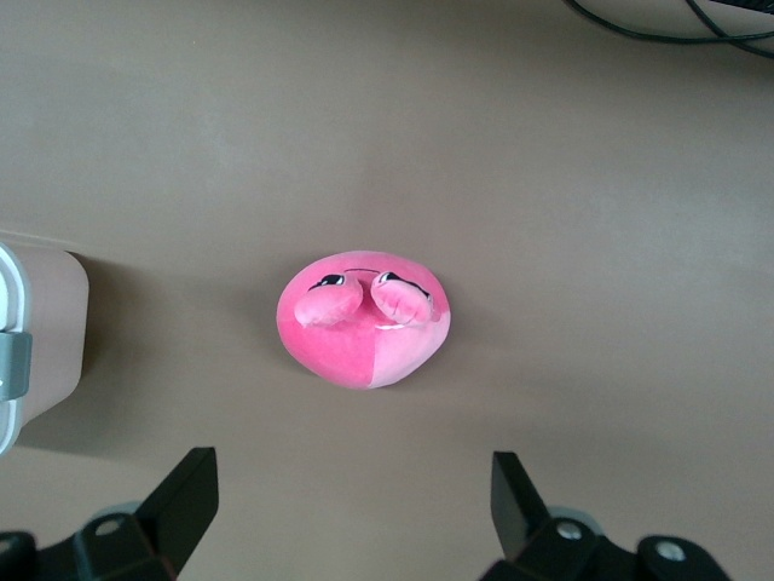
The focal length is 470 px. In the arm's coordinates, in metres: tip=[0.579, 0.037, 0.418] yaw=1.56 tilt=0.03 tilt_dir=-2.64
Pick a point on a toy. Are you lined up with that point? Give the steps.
Toy: pixel (364, 317)
Spot straight below the gripper: (380, 333)
Offset right in the picture ≈ -0.013 m
Offset up in the picture ≈ 0.016 m
Picture right, in the arm's axes = (cos(yaw), sin(yaw)) = (cos(1.56), sin(1.56)) = (0.011, 1.000)
Picture up, in the arm's axes = (-sin(yaw), cos(yaw)) = (-1.000, 0.011)
Move = offset right * picture right + offset up * picture up = -0.013 * (0.011, 1.000) + 0.016 * (-1.000, 0.011) = (-0.016, -0.013) m
New position = tip + move = (0.579, 0.037) + (-0.016, -0.013) = (0.563, 0.024) m
Distance to move = sqrt((-0.016)^2 + (-0.013)^2) = 0.021 m
Lined up (within 0.02 m)? 0.021 >= 0.02, so no
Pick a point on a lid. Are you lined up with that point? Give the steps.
Lid: pixel (15, 287)
Spot straight below the gripper: (380, 333)
Offset right in the picture ≈ -0.342 m
Offset up in the picture ≈ 0.046 m
Picture right, in the arm's axes = (cos(yaw), sin(yaw)) = (cos(1.56), sin(1.56)) = (0.011, 1.000)
Picture up, in the arm's axes = (-sin(yaw), cos(yaw)) = (-1.000, 0.011)
Move = offset right * picture right + offset up * picture up = -0.342 * (0.011, 1.000) + 0.046 * (-1.000, 0.011) = (-0.050, -0.341) m
New position = tip + move = (0.579, 0.037) + (-0.050, -0.341) = (0.529, -0.304) m
Distance to move = sqrt((-0.050)^2 + (-0.341)^2) = 0.345 m
Lined up (within 0.02 m)? 0.345 >= 0.02, so no
